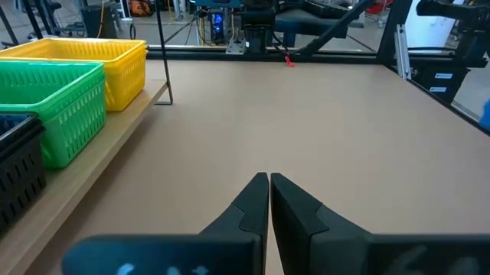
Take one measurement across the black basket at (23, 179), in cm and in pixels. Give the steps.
Actual size: about 8.4 cm
Edges: (22, 113), (22, 213)
Size in pixels = 213 - 113 = 100 px
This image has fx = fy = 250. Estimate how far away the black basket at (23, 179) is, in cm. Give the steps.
Depth = focal length * actual size / size in pixels = 250 * 8.4 / 100 = 21.0 cm
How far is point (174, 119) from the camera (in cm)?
46.1
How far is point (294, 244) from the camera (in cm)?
7.1
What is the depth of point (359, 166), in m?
0.369
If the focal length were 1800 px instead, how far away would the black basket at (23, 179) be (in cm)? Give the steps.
Depth = focal length * actual size / size in pixels = 1800 * 8.4 / 100 = 151.2 cm
